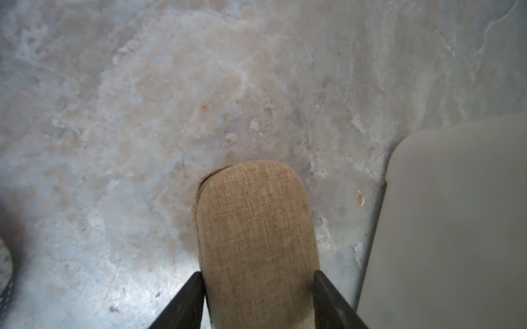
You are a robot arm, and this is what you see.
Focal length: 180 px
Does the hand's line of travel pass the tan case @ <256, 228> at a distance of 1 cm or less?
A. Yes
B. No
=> B
